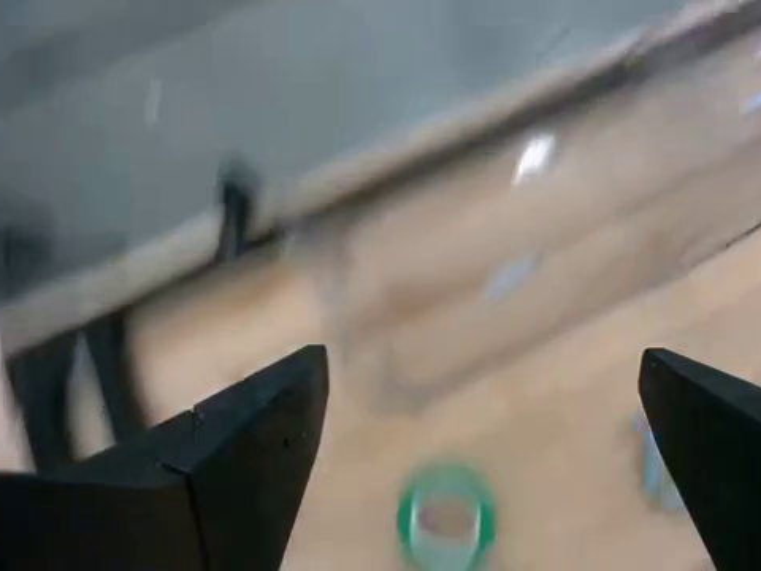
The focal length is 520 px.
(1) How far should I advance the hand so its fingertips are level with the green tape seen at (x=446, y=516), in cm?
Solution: 16.8 cm
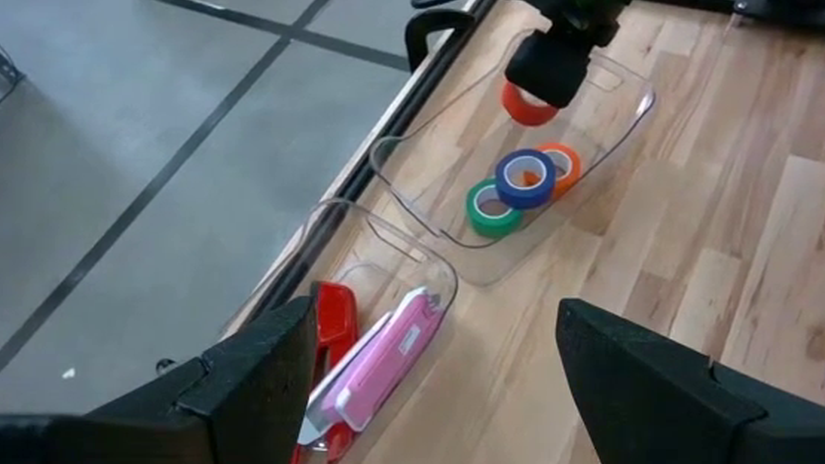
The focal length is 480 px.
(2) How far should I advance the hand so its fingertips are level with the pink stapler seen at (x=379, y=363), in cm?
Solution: 23.7 cm
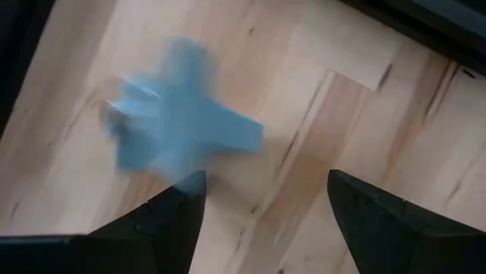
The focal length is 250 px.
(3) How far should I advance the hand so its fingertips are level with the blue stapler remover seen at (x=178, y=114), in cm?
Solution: 0.7 cm
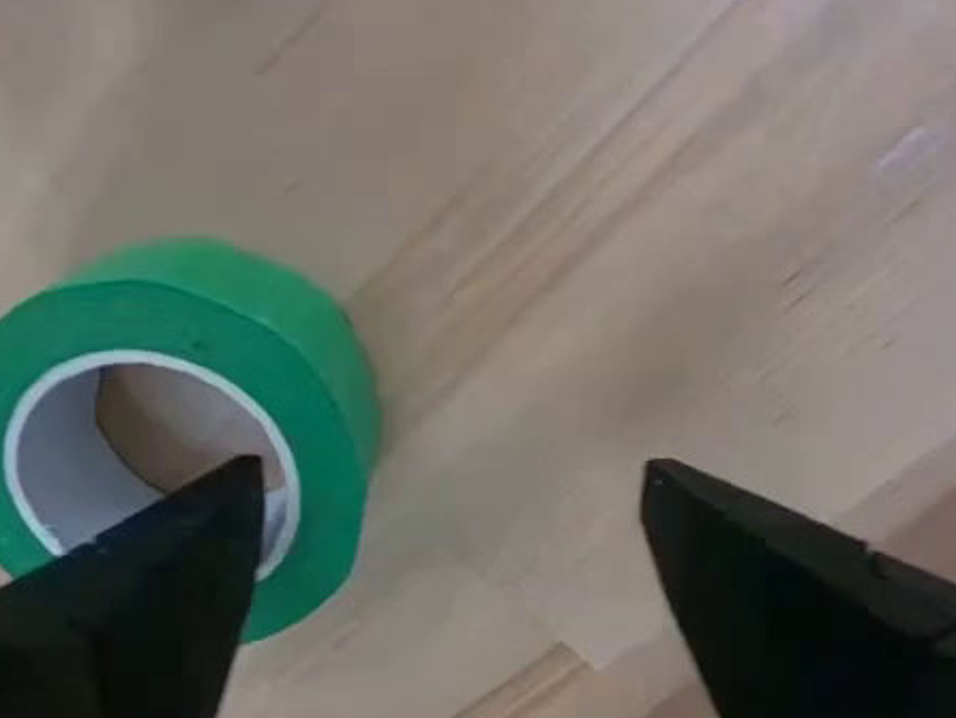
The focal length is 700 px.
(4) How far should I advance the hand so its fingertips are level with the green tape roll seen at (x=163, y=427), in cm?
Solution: 1.1 cm
